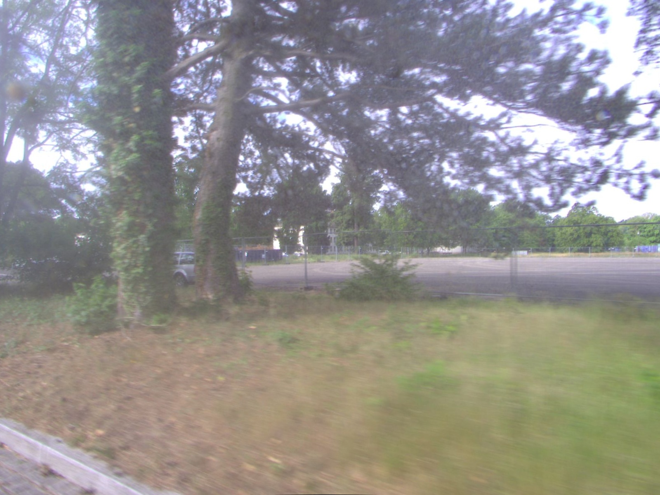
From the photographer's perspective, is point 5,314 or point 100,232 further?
point 100,232

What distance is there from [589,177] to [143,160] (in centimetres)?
828

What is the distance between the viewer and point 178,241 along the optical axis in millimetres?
6327

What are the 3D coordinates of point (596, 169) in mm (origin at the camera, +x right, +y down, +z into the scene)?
(5186, -1453, 8013)

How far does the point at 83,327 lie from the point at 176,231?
6.40 ft

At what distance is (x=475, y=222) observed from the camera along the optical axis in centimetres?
1000

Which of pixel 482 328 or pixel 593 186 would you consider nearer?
pixel 482 328

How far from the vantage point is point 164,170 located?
6302 millimetres

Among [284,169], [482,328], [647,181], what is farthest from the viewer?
[284,169]

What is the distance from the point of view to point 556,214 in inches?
368

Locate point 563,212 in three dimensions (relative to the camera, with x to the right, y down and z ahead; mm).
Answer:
(5365, -771, 9444)

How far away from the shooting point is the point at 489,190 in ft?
29.6

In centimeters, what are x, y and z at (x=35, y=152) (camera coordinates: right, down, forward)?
(-1022, -318, 1393)

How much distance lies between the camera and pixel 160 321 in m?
5.79

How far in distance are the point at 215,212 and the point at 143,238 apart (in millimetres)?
2604

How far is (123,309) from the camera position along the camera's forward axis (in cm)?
595

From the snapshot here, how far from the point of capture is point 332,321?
21.0ft

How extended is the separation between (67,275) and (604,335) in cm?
1414

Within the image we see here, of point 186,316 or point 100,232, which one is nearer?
point 186,316

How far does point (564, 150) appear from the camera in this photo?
7703 millimetres

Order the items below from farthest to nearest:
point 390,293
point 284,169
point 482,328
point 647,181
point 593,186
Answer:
point 284,169
point 390,293
point 593,186
point 647,181
point 482,328

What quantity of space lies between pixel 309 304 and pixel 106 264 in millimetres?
7521

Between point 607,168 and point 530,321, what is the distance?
3736mm
